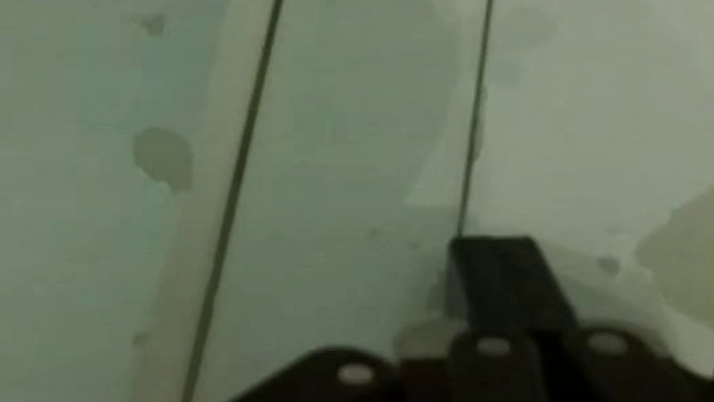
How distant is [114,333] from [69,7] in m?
0.068

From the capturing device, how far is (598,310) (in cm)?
16.6

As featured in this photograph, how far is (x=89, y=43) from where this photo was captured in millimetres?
190

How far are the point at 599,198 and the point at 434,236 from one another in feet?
0.096

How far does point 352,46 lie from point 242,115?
2.5 cm

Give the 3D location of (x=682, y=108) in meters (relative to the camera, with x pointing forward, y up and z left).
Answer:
(0.179, 0.017, -0.058)

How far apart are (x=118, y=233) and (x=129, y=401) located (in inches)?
1.18

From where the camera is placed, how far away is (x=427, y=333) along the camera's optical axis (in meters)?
0.167

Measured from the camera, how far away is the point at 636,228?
0.561 feet

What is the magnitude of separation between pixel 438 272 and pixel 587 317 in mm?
25

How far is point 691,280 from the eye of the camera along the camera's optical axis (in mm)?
166

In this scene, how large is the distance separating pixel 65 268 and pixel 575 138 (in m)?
0.093

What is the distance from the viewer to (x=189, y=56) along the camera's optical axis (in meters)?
0.188

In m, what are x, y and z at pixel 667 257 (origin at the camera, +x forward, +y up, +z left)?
(0.168, -0.009, -0.052)

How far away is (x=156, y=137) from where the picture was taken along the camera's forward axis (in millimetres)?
181

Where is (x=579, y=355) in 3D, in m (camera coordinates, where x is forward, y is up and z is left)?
(0.126, -0.019, -0.028)

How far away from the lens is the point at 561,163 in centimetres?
17.7

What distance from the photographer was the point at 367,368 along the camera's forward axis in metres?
0.119
